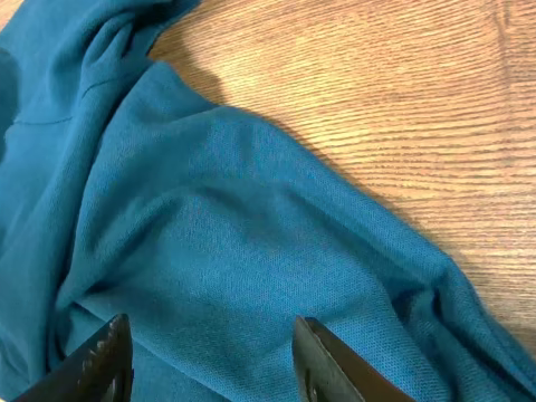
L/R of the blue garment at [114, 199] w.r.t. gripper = left
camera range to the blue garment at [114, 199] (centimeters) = 19.9
